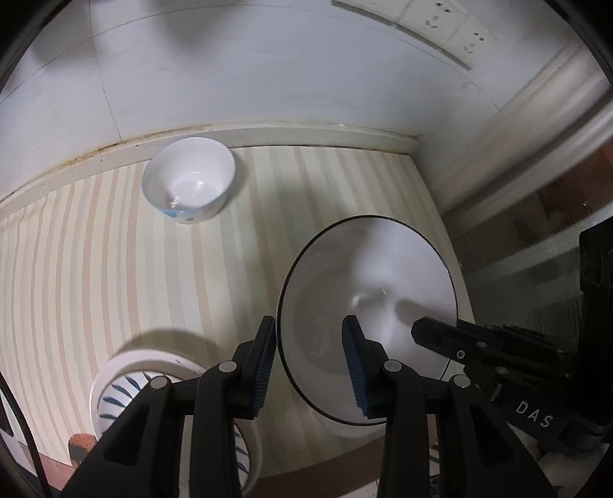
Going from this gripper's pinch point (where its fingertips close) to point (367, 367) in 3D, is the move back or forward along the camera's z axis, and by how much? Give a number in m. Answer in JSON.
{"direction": "back", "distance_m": 0.056}

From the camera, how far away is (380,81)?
28.2 centimetres

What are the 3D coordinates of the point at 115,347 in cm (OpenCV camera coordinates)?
(-24.3, 11.5, 20.9)

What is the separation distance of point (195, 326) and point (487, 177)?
0.553m

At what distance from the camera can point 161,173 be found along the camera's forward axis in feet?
0.918

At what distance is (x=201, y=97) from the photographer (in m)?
0.248

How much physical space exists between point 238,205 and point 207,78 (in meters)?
0.192

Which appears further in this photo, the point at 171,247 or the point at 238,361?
the point at 171,247

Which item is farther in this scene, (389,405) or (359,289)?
(359,289)

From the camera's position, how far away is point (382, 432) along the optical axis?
26.0 centimetres

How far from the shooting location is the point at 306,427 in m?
0.243

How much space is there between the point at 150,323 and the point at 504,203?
0.642 m

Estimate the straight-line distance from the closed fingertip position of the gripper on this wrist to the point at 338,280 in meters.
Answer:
0.043

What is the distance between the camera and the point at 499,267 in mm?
401

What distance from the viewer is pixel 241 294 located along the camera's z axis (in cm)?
28.2

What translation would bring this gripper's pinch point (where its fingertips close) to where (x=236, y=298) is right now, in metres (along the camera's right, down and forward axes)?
(-0.085, 0.016, 0.148)

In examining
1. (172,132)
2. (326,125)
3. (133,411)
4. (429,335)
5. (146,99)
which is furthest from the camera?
(326,125)

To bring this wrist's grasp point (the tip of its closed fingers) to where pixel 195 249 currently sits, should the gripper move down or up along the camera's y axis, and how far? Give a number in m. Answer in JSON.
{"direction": "up", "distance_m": 0.045}

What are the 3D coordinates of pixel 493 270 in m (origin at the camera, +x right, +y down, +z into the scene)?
(0.437, 0.031, 0.419)

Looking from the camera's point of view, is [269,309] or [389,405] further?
[269,309]

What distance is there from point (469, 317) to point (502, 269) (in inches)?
6.21

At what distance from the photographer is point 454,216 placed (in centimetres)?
46.9

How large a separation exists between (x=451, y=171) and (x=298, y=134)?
0.333 metres

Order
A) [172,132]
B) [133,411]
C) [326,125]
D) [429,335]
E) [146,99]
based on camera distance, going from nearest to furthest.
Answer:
[133,411] → [429,335] → [146,99] → [172,132] → [326,125]

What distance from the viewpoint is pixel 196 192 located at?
30.9 centimetres

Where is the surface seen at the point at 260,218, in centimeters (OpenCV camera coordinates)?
(-6.3, -5.5, 32.3)
